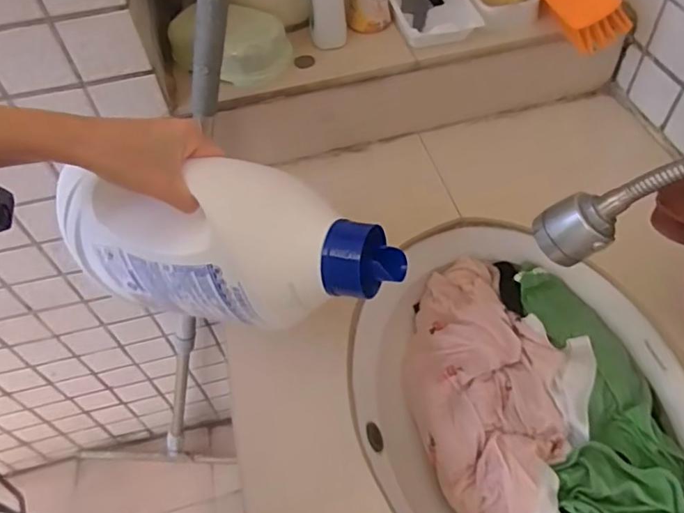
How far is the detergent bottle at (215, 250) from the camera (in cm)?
44.3
